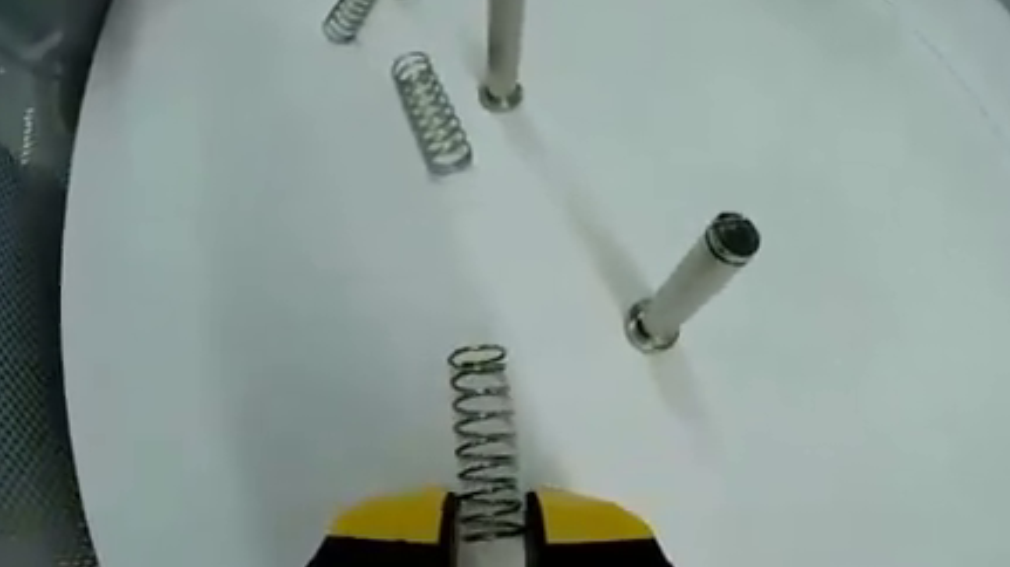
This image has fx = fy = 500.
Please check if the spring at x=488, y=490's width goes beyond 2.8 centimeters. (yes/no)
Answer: No
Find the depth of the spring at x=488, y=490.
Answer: Close to 12.1 centimeters.
